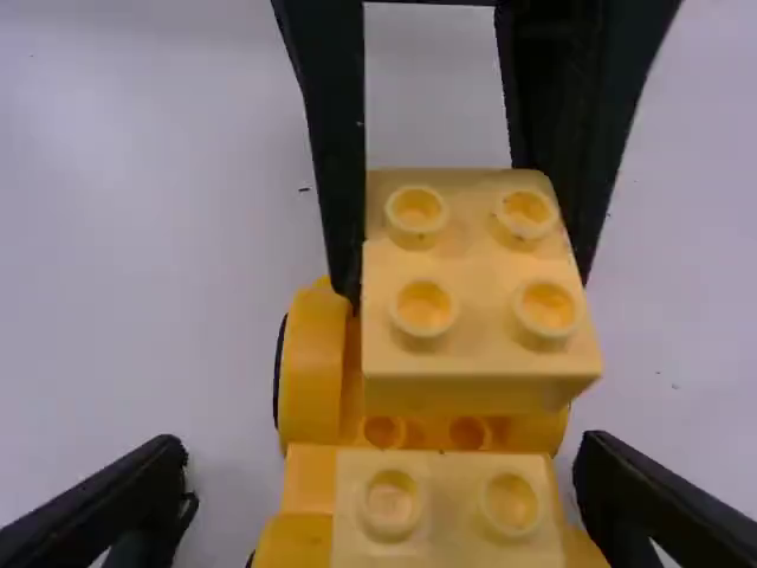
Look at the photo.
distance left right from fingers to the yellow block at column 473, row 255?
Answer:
Right: 1.3 cm.
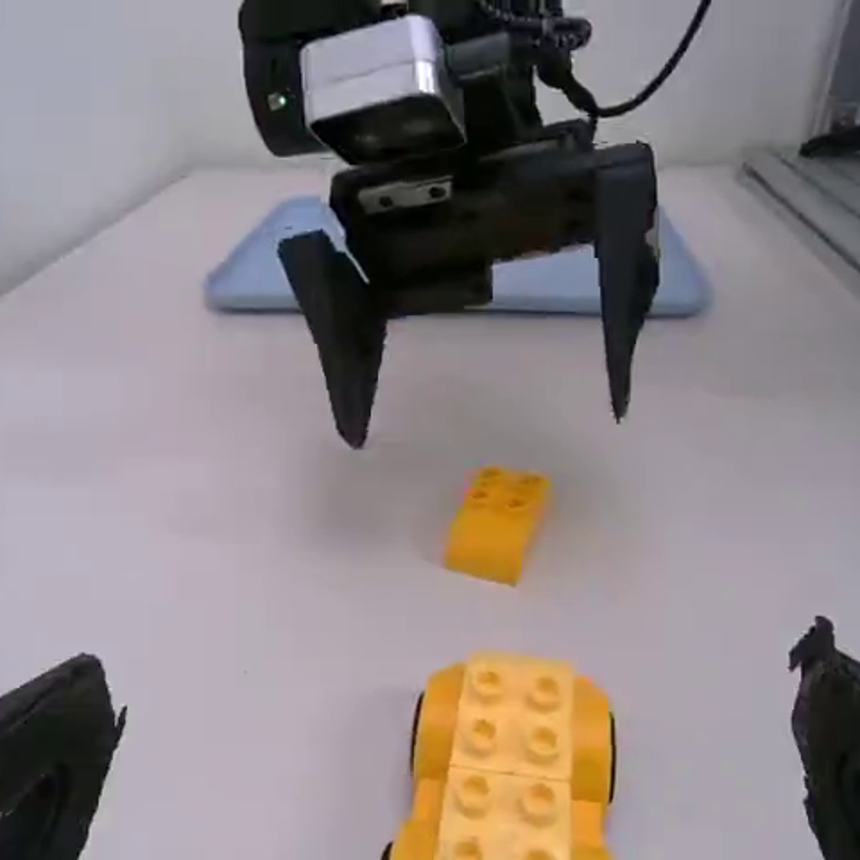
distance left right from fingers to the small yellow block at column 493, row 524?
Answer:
Right: 1.7 cm.
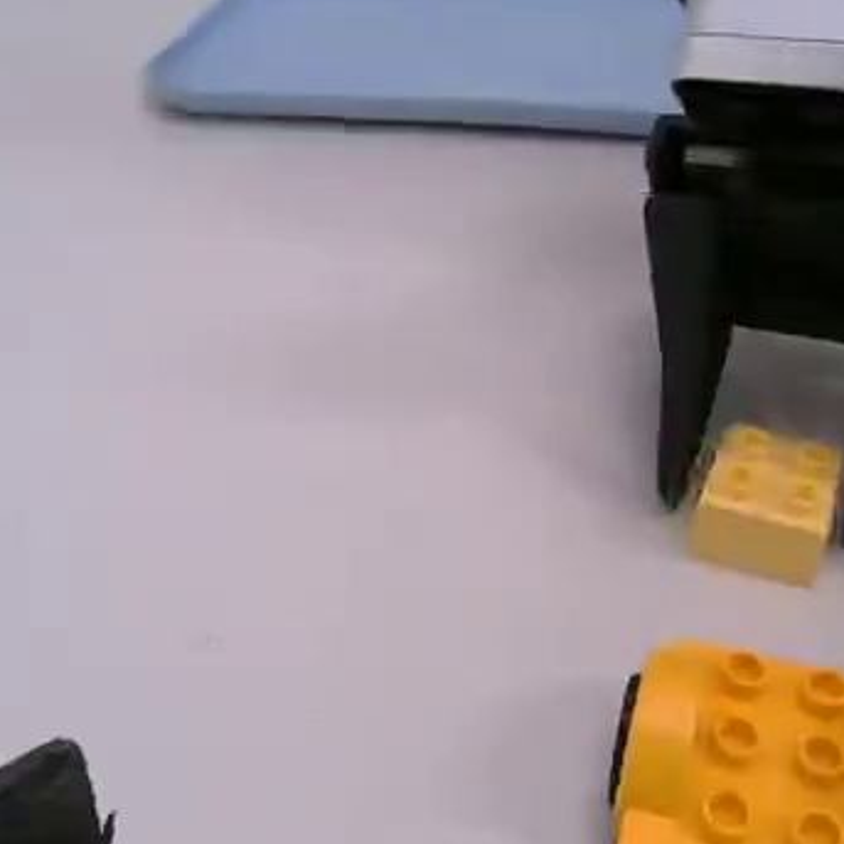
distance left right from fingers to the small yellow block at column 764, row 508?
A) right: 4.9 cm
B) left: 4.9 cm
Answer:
A
